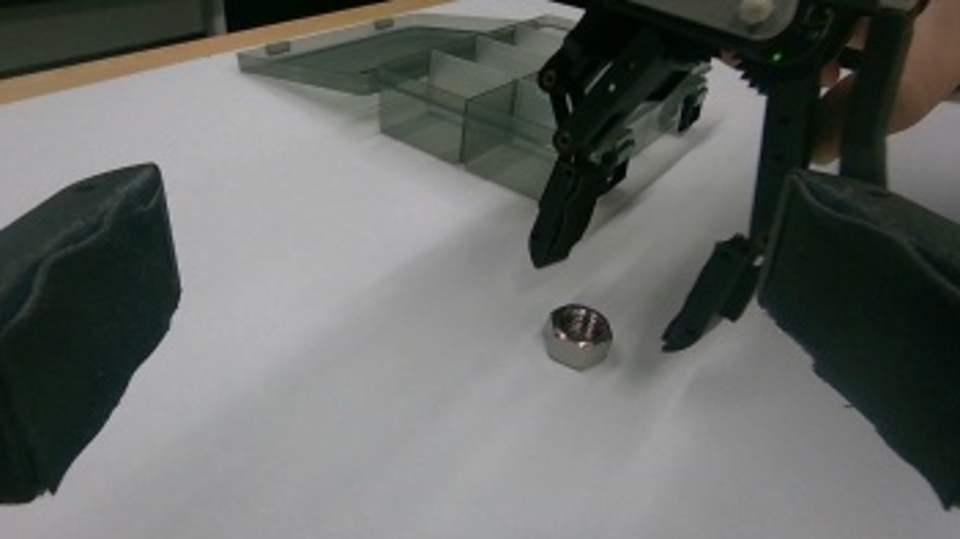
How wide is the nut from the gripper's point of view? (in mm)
23 millimetres

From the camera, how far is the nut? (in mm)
203 millimetres

